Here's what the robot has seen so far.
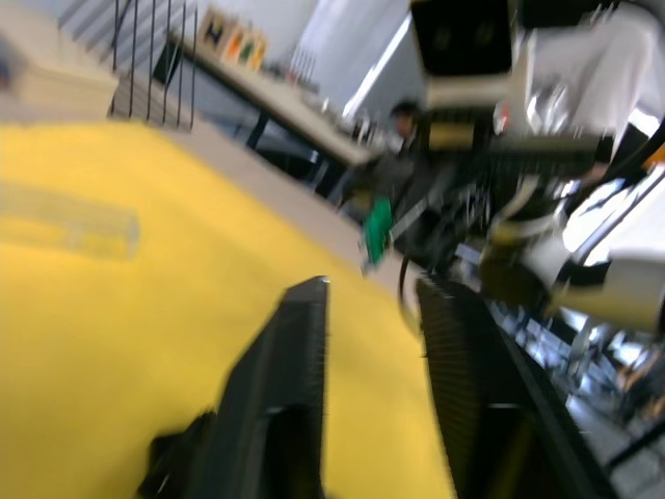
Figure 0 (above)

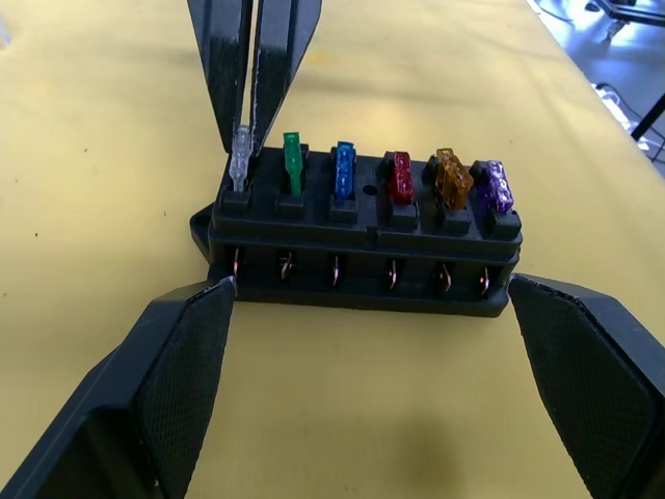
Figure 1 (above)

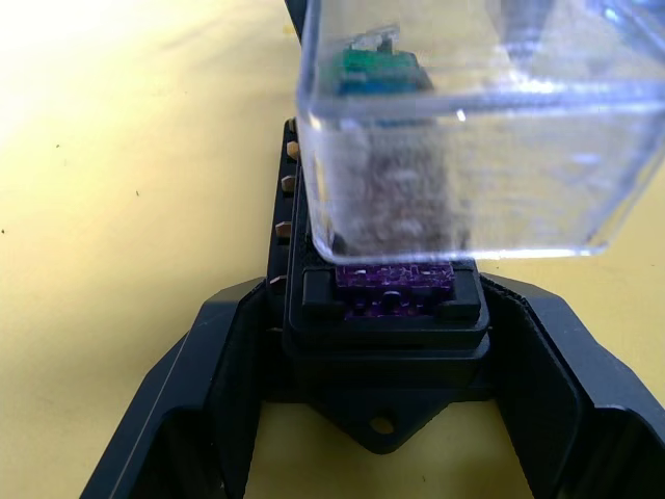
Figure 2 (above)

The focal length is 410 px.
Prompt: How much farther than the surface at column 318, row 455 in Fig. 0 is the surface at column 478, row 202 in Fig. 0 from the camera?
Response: 134 millimetres

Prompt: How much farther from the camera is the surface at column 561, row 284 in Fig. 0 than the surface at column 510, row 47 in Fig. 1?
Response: 82 millimetres

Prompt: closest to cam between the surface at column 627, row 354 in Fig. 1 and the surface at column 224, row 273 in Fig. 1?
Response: The surface at column 627, row 354 in Fig. 1

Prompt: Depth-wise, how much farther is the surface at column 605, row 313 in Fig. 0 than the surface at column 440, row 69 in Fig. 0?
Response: 146 millimetres

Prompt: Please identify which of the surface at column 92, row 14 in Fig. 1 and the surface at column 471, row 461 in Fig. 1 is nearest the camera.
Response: The surface at column 471, row 461 in Fig. 1

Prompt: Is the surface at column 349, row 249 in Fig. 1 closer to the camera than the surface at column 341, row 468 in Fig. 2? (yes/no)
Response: No

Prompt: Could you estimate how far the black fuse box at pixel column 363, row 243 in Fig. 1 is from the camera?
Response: 121 millimetres

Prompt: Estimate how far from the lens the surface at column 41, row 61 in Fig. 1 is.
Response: 198 millimetres

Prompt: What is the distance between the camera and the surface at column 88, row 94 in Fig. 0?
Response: 478 millimetres

